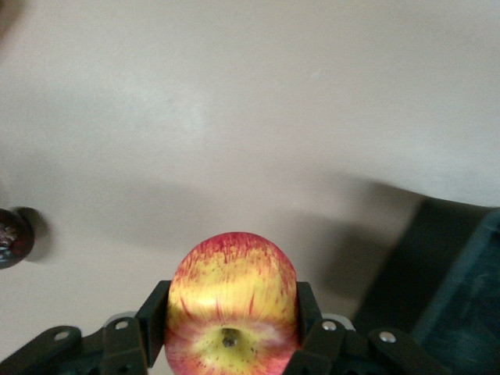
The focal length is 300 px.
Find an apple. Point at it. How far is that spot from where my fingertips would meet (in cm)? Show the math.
Where the fingertips would meet: pixel (233, 305), depth ≈ 16.4 cm
Apple: pixel (231, 324), depth ≈ 12.6 cm
Ahead = object depth - fingertip depth = 12.6 - 16.4 = -3.8 cm
Right of the fingertips ≈ 0.2 cm
Down from the fingertips ≈ -0.6 cm
Distance = sqrt(ahead^2 + right^2 + down^2) = sqrt((-3.8)^2 + 0.2^2 + (-0.6)^2) = 3.9 cm
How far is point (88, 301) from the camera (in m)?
0.34
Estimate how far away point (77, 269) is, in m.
0.33
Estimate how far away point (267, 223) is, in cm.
31.0
